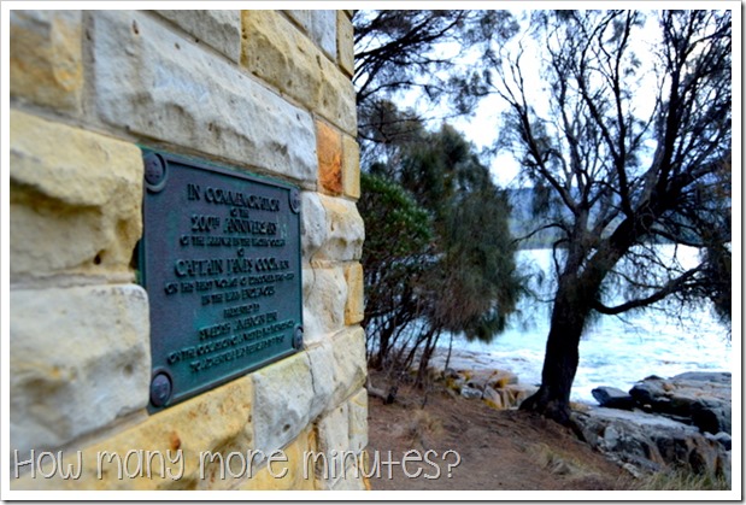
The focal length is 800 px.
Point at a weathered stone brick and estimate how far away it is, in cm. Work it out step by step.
Position in the image: (194, 98)
Opposite edges: (93, 45), (315, 163)
Span in pixels = √((315 - 93)² + (163 - 45)²) = 251 px
Physical span ≈ 49.3 cm
Depth = focal length · physical span / span in pixels = 800 · 49.3 / 251 = 157.1 cm
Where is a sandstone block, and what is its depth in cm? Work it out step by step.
Position in the image: (169, 446)
Opposite edges: (15, 487), (251, 422)
Span in pixels = √((251 - 15)² + (487 - 422)²) = 245 px
Physical span ≈ 47.5 cm
Depth = focal length · physical span / span in pixels = 800 · 47.5 / 245 = 155.1 cm
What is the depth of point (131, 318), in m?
1.492
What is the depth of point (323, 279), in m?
1.941
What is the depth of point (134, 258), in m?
1.518
